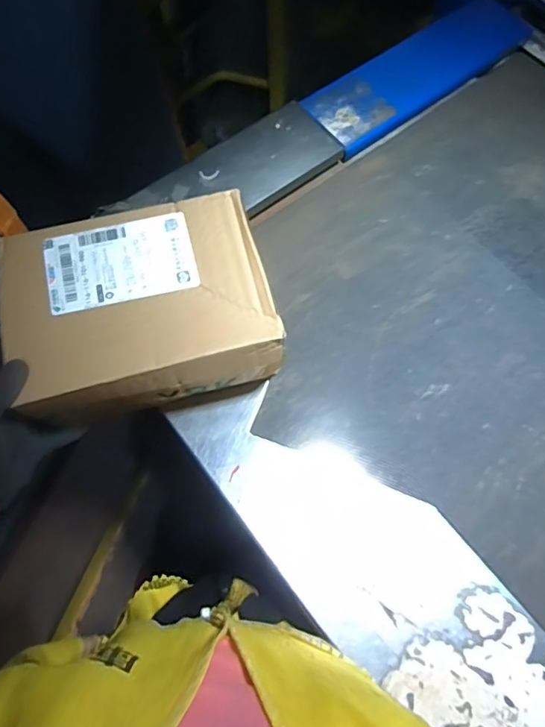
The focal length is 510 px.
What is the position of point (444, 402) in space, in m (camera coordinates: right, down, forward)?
(0.193, 0.042, 0.576)

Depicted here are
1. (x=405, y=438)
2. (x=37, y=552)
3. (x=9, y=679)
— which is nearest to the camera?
(x=9, y=679)

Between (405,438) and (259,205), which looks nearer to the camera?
(405,438)

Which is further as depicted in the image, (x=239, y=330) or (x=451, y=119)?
(x=451, y=119)

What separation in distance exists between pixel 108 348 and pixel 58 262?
93 mm

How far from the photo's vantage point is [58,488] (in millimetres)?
1301

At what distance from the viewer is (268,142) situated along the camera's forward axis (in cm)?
64.8

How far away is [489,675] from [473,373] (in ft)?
0.946

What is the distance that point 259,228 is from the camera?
0.637 m

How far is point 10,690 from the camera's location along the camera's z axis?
11.84 inches

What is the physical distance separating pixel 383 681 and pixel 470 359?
1.095 ft

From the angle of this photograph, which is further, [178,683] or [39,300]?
[39,300]

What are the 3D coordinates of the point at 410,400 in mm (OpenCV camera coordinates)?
(154, 40, 574)

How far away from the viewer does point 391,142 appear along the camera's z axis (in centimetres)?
70.0

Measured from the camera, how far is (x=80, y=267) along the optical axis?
1.468 ft

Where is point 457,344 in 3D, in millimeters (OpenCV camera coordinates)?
(217, -24, 599)

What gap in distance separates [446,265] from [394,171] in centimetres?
15.4

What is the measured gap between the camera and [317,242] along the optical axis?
641 mm

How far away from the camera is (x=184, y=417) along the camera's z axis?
534 mm

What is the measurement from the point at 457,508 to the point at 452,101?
564 millimetres

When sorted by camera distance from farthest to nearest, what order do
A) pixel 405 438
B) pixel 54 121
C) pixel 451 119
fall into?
pixel 54 121 → pixel 451 119 → pixel 405 438

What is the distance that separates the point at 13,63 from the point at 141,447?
1190 millimetres

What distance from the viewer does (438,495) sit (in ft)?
1.777
